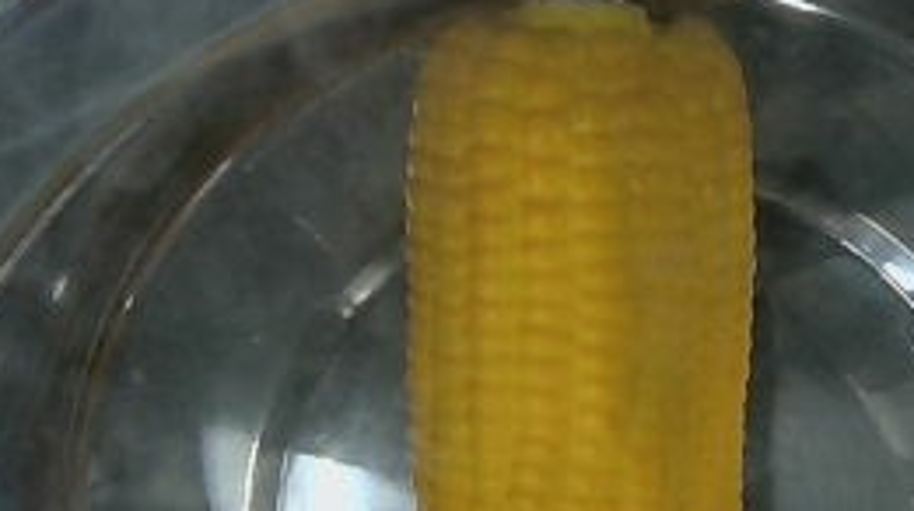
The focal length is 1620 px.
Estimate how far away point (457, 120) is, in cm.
22.5
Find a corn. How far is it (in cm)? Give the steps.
Pixel: (569, 302)
Opposite edges: (407, 329), (751, 329)
Size in the image = 751 - 407 = 344 px
Actual size ~ 5.0 cm
Distance from the camera = focal length * actual size / size in the image = 1620 * 5.0 / 344 = 23.5 cm
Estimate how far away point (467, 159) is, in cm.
22.4
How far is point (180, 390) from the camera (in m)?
0.252
